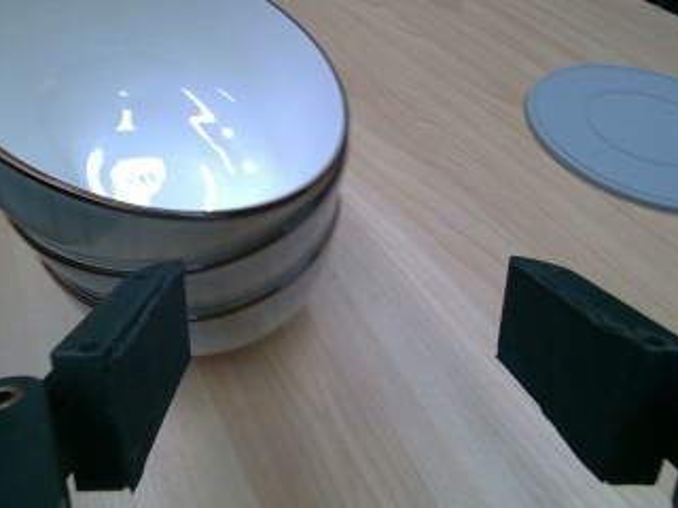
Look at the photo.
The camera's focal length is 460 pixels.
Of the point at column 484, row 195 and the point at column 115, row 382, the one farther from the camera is the point at column 484, row 195.
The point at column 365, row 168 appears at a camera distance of 11.2 inches.
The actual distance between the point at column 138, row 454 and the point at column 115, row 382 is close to 0.6 inches.
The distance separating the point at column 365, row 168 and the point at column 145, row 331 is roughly 8.9 inches.
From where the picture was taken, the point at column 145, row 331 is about 2.8 inches away.
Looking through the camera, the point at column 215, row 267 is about 4.9 inches away.
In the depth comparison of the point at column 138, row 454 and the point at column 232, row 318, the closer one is the point at column 138, row 454.
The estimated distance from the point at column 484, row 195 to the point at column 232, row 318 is 7.2 inches.
